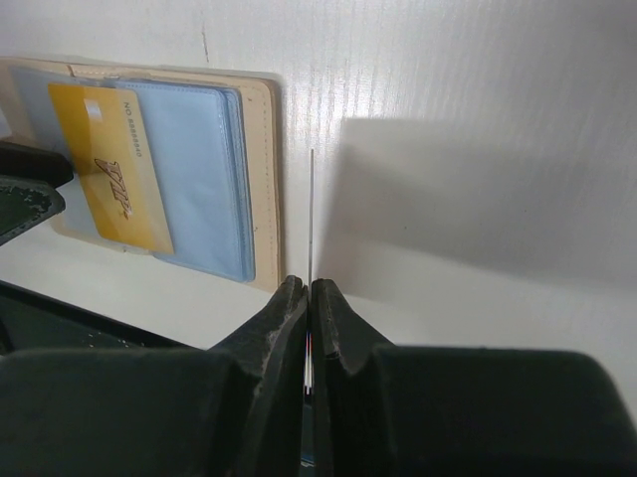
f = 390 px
the gold credit card at (109,179) left-right offset (centimeters; use signs: + is right): -10.5
camera depth of the gold credit card at (109,179) (centimeters): 20.3
